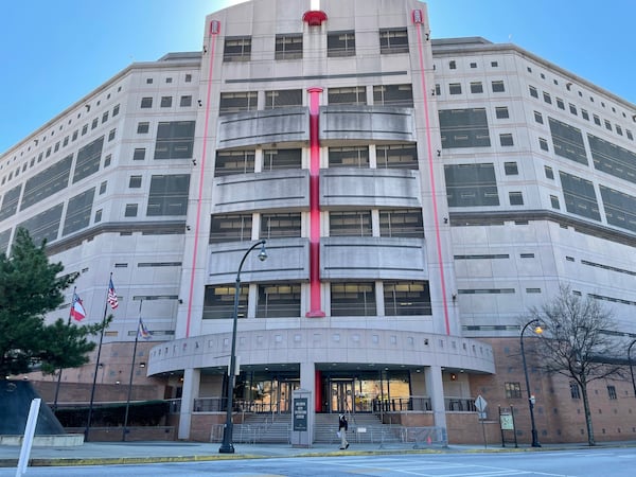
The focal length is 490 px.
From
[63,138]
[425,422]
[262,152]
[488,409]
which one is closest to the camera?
[425,422]

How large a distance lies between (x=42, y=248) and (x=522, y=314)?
40.0 metres

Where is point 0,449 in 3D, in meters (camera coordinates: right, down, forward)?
(-11.17, 7.44, 17.09)

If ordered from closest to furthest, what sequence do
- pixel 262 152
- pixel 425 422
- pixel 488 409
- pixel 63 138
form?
1. pixel 425 422
2. pixel 488 409
3. pixel 262 152
4. pixel 63 138

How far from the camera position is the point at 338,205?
4484 cm

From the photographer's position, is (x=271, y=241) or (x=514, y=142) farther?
(x=514, y=142)

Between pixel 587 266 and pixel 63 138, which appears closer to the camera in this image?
pixel 587 266

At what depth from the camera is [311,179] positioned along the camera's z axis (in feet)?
153

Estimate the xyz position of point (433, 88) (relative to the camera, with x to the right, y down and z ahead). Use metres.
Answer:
(11.93, -15.55, 50.38)

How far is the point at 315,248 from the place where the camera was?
4412cm

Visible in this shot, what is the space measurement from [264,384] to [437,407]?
48.0ft

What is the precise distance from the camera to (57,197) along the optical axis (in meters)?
63.2

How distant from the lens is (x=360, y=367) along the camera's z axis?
38719 millimetres

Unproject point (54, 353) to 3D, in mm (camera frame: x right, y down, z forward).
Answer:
(-12371, 5401, 22812)

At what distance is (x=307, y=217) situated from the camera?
46031mm

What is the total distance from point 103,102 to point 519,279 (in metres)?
54.0

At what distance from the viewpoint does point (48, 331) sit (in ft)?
74.7

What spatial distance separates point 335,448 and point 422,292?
71.2ft

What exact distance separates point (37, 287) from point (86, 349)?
3847mm

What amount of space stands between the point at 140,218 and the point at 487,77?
42334 millimetres

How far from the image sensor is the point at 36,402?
271 inches

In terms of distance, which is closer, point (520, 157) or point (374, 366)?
point (374, 366)

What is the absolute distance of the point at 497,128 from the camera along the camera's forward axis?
53531 mm
